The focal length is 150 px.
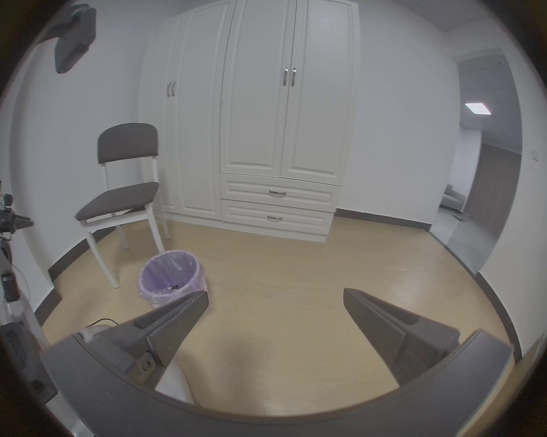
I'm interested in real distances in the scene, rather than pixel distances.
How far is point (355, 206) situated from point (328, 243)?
26.62 inches

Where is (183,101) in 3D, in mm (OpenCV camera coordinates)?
(-595, -780, 718)

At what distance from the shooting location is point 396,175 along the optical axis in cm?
124.4

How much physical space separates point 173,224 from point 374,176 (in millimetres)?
1958

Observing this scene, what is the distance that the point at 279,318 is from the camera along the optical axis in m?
0.555

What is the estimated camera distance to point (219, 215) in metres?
1.081

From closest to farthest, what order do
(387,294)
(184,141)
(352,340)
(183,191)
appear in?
(352,340) → (387,294) → (184,141) → (183,191)

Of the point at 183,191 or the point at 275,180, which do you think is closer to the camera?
the point at 275,180

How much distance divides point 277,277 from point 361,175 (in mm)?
1267

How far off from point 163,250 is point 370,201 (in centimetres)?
180.7

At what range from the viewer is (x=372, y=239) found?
3.847 feet

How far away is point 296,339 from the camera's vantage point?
475 millimetres

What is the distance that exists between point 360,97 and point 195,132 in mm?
1421

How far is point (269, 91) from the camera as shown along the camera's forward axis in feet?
2.210

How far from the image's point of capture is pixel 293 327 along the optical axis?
1.713 ft

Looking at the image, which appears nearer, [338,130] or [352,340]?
[352,340]

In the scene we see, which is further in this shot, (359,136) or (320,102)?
(359,136)

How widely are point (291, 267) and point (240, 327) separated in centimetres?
44.3

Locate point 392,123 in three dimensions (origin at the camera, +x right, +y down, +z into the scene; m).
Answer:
(1.145, -0.918, 1.031)

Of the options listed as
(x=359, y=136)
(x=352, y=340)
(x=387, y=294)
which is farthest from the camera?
(x=359, y=136)

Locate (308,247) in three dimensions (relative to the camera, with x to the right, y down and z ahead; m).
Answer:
(0.250, 0.206, 1.021)

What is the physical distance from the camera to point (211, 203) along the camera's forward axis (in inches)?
41.01

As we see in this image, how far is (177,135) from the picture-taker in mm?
832
